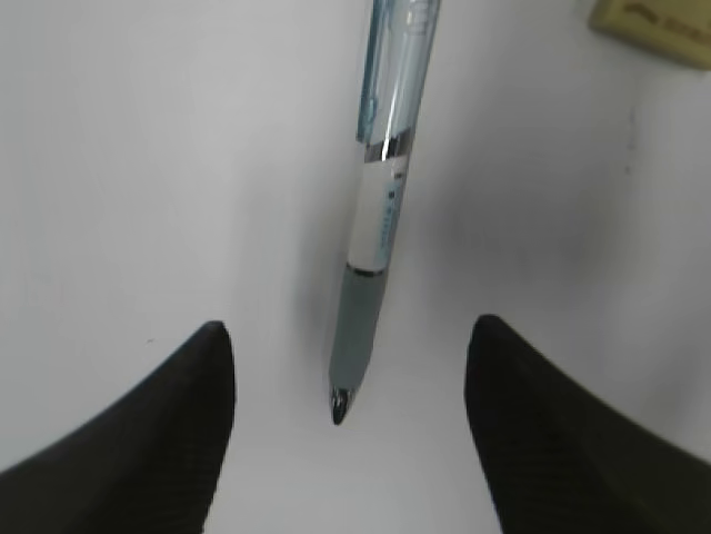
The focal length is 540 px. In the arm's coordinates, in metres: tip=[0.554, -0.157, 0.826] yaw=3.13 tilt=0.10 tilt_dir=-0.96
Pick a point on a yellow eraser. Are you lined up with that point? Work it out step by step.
Yellow eraser: pixel (672, 28)
Spot straight below the gripper: (357, 289)
Error right in the image ≈ 0.075 m
Error up in the image ≈ 0.070 m
Image right, in the arm's axes = (cos(yaw), sin(yaw)) = (cos(3.13), sin(3.13)) = (-1.000, 0.012)
Image up, in the arm's axes = (-sin(yaw), cos(yaw)) = (-0.012, -1.000)
Move = error right × image right + error up × image up = 0.075 × (-1.000, 0.012) + 0.070 × (-0.012, -1.000) = (-0.076, -0.069) m
New position = tip + move = (0.554, -0.157) + (-0.076, -0.069) = (0.478, -0.226) m
Distance to move = √((-0.076)² + (-0.069)²) = 0.103 m
Lined up (within 0.02 m)? 0.103 ≥ 0.02, so no
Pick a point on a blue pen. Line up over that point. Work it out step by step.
Blue pen: pixel (403, 25)
Spot straight below the gripper: (357, 289)
Error right in the image ≈ 0.011 m
Error up in the image ≈ 0.071 m
Image right, in the arm's axes = (cos(yaw), sin(yaw)) = (cos(3.13), sin(3.13)) = (-1.000, 0.012)
Image up, in the arm's axes = (-sin(yaw), cos(yaw)) = (-0.012, -1.000)
Move = error right × image right + error up × image up = 0.011 × (-1.000, 0.012) + 0.071 × (-0.012, -1.000) = (-0.012, -0.071) m
New position = tip + move = (0.554, -0.157) + (-0.012, -0.071) = (0.542, -0.228) m
Distance to move = √((-0.012)² + (-0.071)²) = 0.072 m
Already lined up (within 0.02 m)? 0.072 ≥ 0.02, so no
